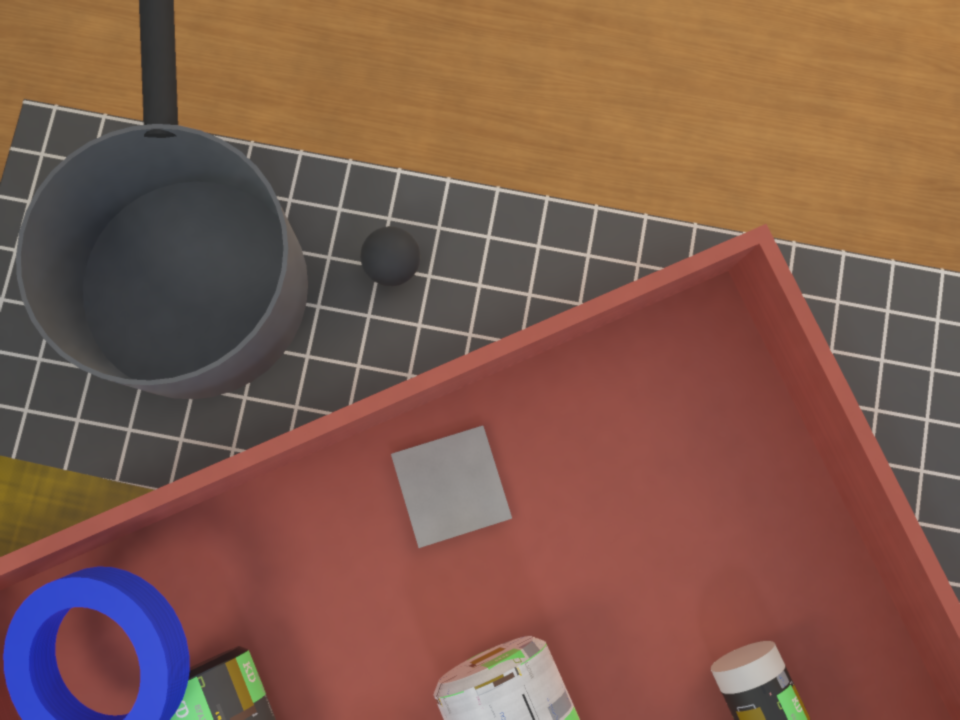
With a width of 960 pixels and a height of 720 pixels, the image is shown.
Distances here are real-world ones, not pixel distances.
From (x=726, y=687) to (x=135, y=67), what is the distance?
133.3 centimetres

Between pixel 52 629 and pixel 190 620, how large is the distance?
0.299 feet

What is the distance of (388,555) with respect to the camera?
2.124 feet

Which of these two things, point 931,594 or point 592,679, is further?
point 592,679

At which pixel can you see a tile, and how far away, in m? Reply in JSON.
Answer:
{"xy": [451, 486], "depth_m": 0.650}

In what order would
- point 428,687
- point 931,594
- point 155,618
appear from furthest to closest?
point 428,687 > point 931,594 > point 155,618

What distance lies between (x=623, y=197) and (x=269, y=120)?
58.1 centimetres

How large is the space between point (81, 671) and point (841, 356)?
1.902 ft

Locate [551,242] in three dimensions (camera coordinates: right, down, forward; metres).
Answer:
(0.053, -0.087, 0.690)

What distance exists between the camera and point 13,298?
67.3 centimetres

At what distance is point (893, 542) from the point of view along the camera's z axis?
0.610 metres

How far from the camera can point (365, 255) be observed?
2.130ft

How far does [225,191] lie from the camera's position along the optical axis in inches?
27.00

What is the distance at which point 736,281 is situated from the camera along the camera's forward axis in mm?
679

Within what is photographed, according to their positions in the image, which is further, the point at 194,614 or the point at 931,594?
the point at 194,614

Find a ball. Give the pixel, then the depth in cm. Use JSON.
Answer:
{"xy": [390, 256], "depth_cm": 64.2}

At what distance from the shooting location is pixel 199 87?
4.901 ft

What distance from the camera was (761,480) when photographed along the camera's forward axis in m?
0.662

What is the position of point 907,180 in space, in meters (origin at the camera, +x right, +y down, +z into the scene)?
(0.690, -0.290, 1.497)
